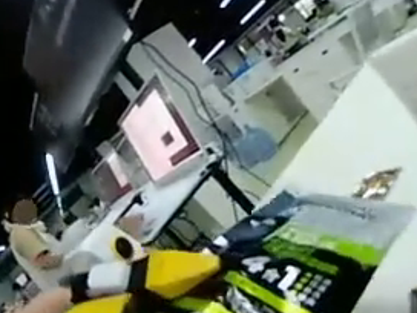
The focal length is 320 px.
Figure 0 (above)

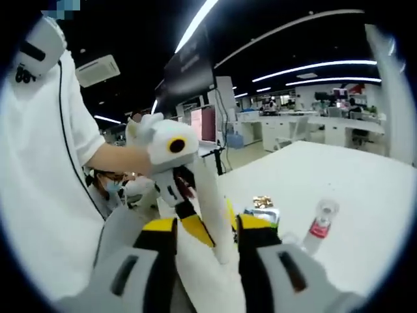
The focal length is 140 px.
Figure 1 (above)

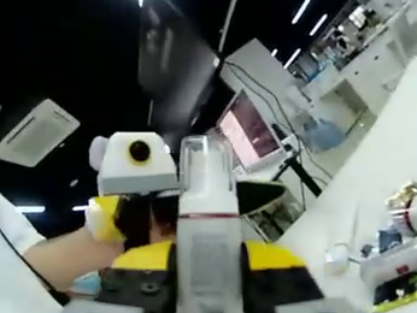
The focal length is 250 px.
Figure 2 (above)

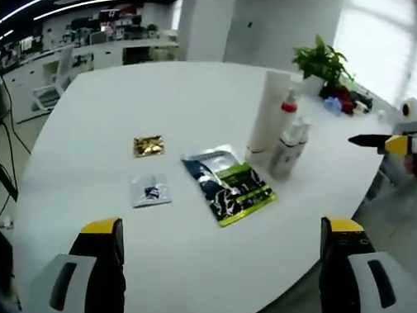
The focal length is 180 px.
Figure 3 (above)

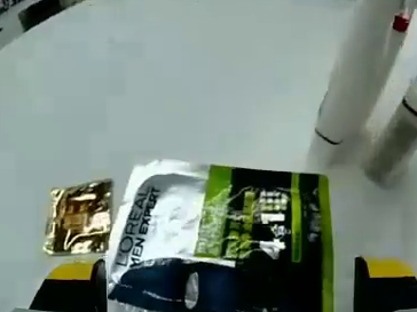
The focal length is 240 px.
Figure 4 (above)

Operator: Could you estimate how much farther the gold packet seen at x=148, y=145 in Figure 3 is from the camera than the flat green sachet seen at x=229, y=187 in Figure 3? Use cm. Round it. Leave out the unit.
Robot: 6
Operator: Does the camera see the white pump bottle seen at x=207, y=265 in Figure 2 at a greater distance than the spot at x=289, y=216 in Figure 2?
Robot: No.
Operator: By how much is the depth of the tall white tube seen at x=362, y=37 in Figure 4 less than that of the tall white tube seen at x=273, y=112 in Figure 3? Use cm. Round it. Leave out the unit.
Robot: 18
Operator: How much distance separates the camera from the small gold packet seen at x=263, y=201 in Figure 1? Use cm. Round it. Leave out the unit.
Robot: 43
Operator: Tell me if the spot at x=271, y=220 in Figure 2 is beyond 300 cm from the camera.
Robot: No.
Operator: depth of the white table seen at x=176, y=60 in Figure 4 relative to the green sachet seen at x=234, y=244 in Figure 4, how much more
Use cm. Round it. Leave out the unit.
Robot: 15
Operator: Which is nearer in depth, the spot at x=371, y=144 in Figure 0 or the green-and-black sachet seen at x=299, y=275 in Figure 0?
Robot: green-and-black sachet seen at x=299, y=275 in Figure 0
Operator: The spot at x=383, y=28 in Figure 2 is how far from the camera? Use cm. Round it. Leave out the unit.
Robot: 355
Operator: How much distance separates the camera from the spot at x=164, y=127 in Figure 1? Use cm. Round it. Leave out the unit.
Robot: 17
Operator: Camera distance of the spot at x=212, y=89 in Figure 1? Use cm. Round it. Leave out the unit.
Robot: 54
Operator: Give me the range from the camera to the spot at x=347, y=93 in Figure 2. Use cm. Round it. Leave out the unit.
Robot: 333
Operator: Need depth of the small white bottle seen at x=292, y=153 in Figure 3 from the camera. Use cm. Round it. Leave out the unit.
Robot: 29
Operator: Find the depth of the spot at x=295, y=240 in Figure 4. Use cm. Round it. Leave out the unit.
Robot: 15
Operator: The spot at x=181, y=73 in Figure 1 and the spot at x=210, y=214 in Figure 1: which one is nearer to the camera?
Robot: spot at x=210, y=214 in Figure 1
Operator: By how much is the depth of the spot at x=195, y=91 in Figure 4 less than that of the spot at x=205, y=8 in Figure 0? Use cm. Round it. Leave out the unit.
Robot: 485
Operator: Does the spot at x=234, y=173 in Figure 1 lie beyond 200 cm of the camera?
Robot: No.
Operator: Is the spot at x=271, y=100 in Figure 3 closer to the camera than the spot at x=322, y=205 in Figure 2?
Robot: Yes.
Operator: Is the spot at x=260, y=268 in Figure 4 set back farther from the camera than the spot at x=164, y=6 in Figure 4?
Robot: No.
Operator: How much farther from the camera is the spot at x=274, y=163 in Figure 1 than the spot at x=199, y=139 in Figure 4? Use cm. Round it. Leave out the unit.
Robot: 48
